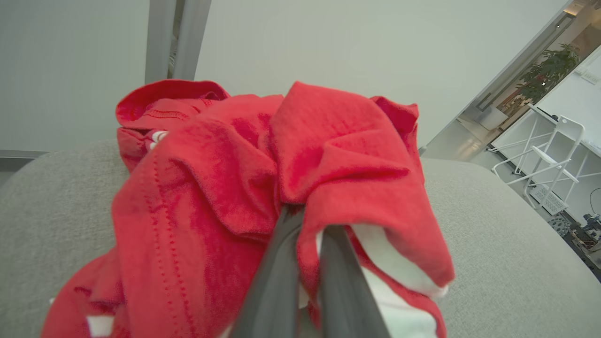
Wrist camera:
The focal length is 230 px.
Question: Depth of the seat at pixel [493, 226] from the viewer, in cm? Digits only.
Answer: 38.0

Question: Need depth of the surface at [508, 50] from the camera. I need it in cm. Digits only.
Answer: 70.4

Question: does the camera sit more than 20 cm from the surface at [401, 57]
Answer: Yep

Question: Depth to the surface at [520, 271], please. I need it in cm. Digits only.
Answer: 31.1

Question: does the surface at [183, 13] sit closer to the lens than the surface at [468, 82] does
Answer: Yep

